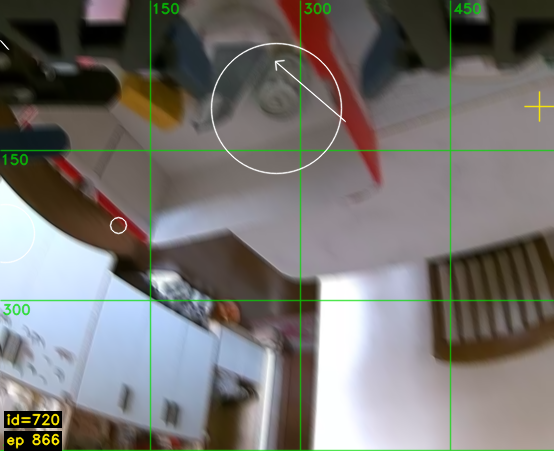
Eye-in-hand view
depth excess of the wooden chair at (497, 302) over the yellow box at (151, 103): 743 mm
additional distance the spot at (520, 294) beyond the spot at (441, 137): 648 mm
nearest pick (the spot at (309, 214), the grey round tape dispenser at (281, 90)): the grey round tape dispenser at (281, 90)
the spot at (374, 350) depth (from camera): 1289 mm
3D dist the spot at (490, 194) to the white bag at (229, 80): 386 mm
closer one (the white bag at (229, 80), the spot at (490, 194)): the white bag at (229, 80)
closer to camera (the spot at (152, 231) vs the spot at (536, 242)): the spot at (152, 231)
